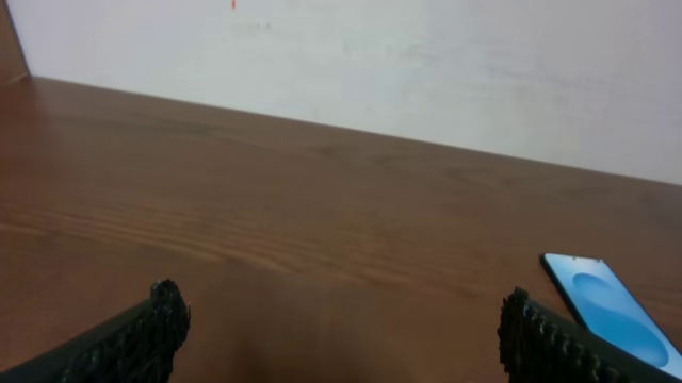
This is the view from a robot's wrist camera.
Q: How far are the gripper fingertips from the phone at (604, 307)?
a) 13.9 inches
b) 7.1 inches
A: a) 13.9 inches
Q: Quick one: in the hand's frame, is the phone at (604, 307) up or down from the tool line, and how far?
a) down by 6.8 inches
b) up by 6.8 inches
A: a) down by 6.8 inches
